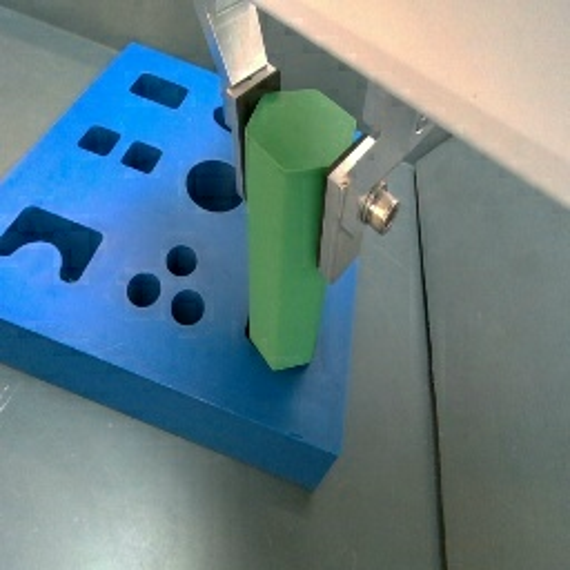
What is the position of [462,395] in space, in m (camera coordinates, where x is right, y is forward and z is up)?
(0.129, 0.242, -0.058)

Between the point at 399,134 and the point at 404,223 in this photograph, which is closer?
the point at 399,134

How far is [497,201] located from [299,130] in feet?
0.81

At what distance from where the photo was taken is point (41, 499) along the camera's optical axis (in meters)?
0.18

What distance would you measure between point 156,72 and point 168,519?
26.9 cm

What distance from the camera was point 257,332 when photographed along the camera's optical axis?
184 mm

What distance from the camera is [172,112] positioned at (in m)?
0.28

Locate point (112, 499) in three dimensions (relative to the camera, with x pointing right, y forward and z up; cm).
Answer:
(-9.2, 19.0, -8.9)

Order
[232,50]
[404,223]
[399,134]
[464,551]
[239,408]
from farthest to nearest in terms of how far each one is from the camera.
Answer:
[404,223] → [464,551] → [239,408] → [232,50] → [399,134]

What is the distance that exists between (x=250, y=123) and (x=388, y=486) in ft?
0.62

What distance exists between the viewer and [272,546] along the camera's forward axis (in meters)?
0.19

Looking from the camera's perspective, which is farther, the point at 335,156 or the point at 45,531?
the point at 45,531

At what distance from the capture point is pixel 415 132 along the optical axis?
9.6cm

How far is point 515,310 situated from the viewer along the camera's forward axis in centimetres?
24.3

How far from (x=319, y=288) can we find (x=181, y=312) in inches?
3.77

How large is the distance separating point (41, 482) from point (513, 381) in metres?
0.28

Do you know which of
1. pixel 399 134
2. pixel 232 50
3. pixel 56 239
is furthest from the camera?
pixel 56 239

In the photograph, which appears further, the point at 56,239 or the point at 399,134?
the point at 56,239

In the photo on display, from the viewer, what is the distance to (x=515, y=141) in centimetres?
6.1

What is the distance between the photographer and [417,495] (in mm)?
223

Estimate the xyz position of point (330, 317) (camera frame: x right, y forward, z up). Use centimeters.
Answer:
(3.2, 21.4, -1.5)

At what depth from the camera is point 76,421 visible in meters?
0.20

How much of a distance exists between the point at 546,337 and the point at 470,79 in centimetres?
21.7
